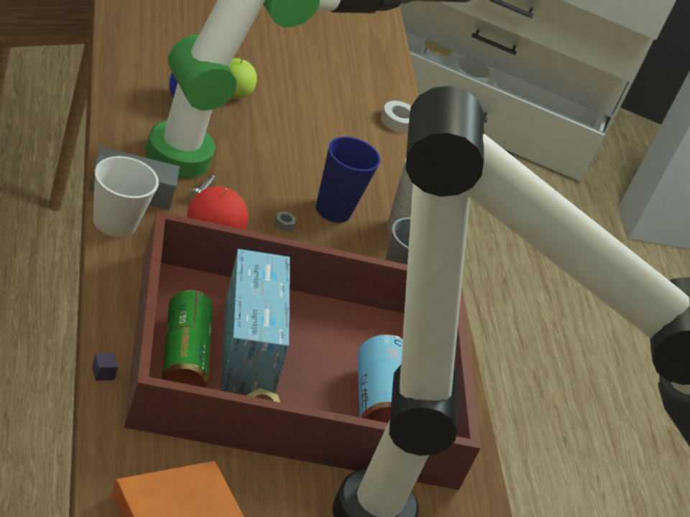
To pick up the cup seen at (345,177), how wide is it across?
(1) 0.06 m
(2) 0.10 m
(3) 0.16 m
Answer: 1
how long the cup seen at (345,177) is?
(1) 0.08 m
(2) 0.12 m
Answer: 2
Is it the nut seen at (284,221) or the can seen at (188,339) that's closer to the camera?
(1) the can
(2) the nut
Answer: 1
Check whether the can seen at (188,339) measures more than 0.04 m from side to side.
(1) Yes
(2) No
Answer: 1
